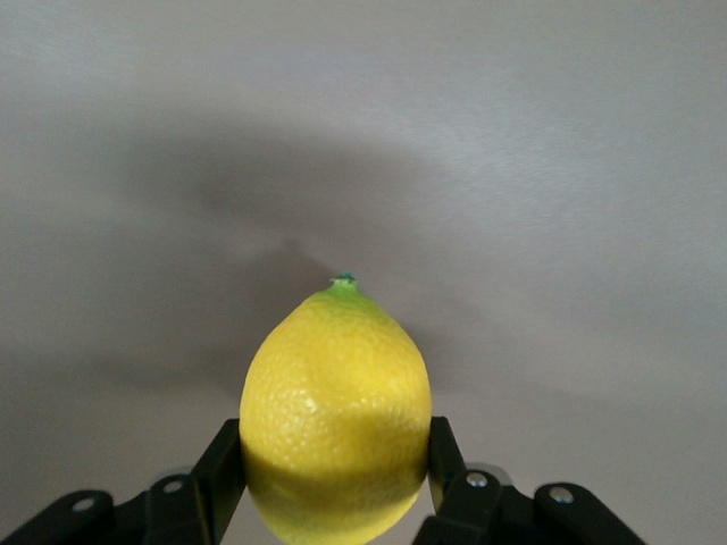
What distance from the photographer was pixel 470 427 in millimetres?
222

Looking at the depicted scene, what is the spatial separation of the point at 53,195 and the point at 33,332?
0.232 feet

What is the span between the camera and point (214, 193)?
0.199 metres

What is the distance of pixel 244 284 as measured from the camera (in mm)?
209

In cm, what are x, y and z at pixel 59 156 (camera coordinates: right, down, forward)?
(-13.9, -5.4, 19.8)

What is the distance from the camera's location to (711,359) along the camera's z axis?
21.0cm

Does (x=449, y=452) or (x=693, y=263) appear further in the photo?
(x=693, y=263)

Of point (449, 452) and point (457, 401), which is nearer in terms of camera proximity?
point (449, 452)

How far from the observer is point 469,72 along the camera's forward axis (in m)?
0.185

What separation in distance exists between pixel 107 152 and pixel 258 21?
0.089m

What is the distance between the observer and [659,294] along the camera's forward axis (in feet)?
0.669

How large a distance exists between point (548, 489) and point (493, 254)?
115 millimetres

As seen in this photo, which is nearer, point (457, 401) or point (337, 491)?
point (337, 491)

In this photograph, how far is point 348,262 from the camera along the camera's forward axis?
0.672 ft

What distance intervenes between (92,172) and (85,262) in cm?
4.3

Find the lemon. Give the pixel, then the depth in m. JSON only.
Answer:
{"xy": [337, 416], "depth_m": 0.125}

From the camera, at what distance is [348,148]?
0.634ft

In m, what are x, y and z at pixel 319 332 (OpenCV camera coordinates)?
(-0.015, 0.018, 0.139)
